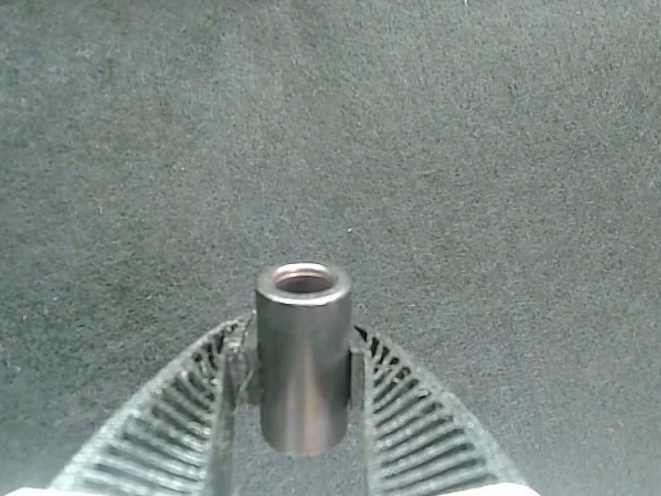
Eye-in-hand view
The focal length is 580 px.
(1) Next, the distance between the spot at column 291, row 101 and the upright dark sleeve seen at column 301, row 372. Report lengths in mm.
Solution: 121
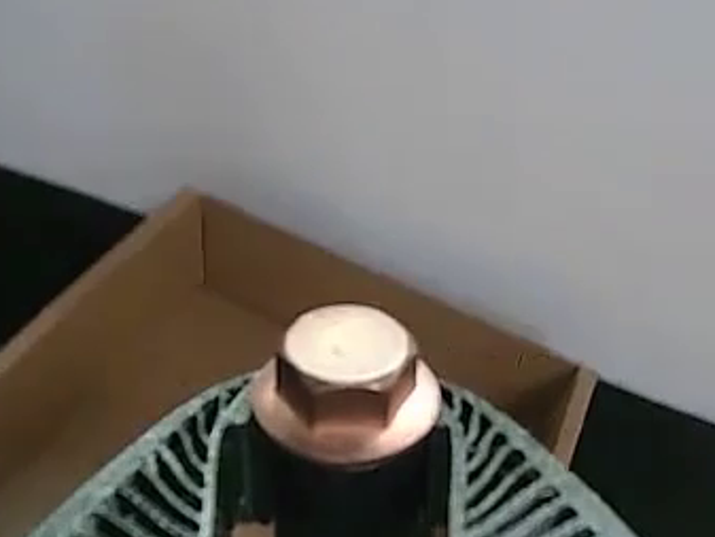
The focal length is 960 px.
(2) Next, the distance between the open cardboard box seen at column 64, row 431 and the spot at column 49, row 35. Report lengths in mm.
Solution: 149
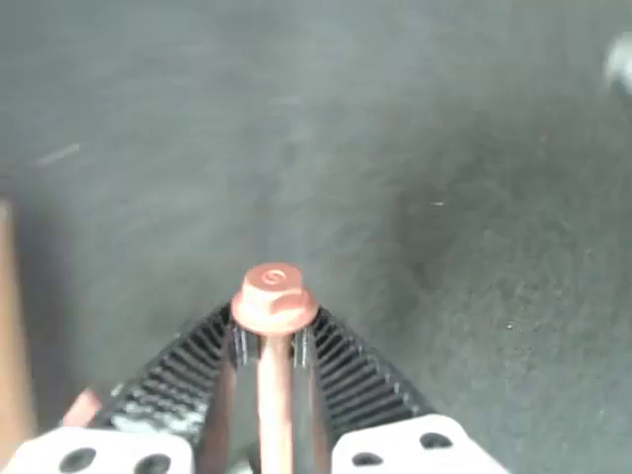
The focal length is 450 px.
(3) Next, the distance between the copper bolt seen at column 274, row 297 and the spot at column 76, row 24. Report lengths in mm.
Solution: 96
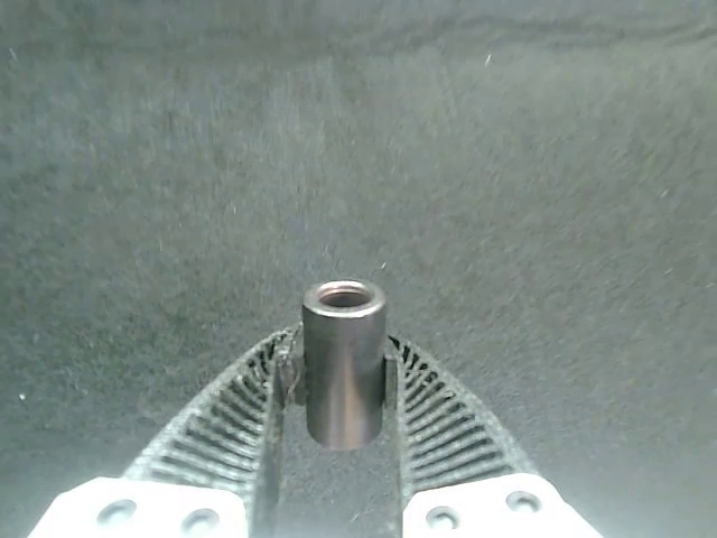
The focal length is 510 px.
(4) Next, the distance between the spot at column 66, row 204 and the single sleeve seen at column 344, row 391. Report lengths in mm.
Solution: 128
